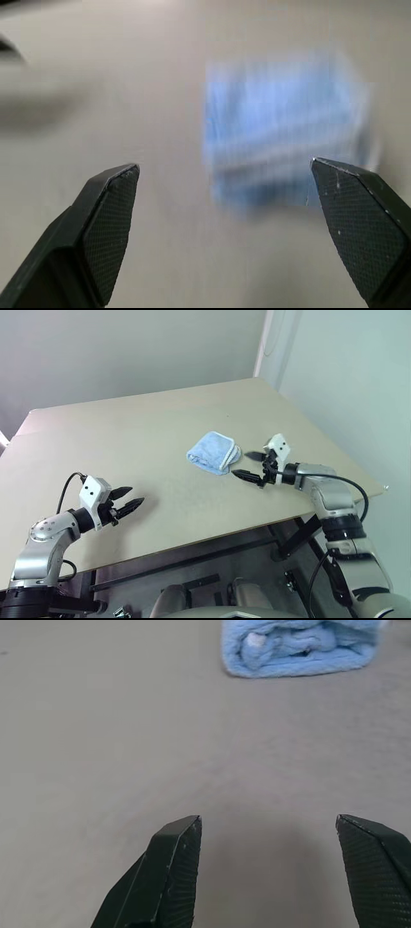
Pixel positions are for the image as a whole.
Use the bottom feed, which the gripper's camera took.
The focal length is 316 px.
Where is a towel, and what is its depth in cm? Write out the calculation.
Position in the image: (300, 641)
Edges: (221, 643), (377, 643)
Span in the image = 377 - 221 = 156 px
True span ≈ 10.3 cm
Distance from the camera = focal length · true span / span in the image = 316 · 10.3 / 156 = 20.9 cm
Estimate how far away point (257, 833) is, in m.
0.145
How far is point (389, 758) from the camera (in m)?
0.175
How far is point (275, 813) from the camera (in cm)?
15.3
